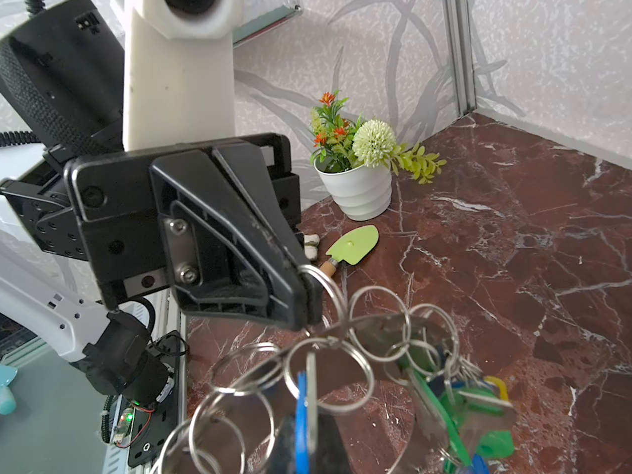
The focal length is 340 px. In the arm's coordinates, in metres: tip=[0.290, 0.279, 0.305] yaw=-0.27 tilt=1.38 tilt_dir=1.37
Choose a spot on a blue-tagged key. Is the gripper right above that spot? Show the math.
Blue-tagged key: at (300, 395)
Spot straight below the gripper: (300, 429)
Offset right in the picture ≈ 0.007 m
Offset up in the picture ≈ 0.001 m
Picture right, in the arm's axes = (cos(yaw), sin(yaw)) = (cos(-0.27), sin(-0.27)) = (0.964, -0.267)
Picture up, in the arm's axes = (-sin(yaw), cos(yaw)) = (0.267, 0.964)
Move = offset right * picture right + offset up * picture up = 0.007 * (0.964, -0.267) + 0.001 * (0.267, 0.964) = (0.007, -0.001) m
New position = tip + move = (0.290, 0.279) + (0.007, -0.001) = (0.297, 0.278) m
Length of the move = sqrt(0.007^2 + (-0.001)^2) = 0.007 m
Lined up (within 0.02 m)? 0.007 < 0.02, so yes
